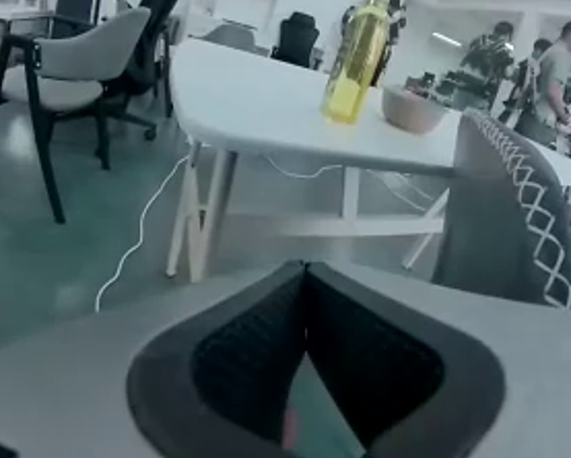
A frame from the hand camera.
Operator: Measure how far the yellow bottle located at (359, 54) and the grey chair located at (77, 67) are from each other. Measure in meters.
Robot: 0.874 m
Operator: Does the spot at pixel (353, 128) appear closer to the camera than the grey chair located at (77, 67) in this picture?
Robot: Yes
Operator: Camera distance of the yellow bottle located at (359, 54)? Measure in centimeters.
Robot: 30.3 cm
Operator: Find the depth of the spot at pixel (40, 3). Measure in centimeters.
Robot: 169.2 cm
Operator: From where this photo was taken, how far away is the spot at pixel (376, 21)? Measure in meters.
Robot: 0.278 m
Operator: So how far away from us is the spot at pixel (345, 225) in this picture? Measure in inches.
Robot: 30.1 in
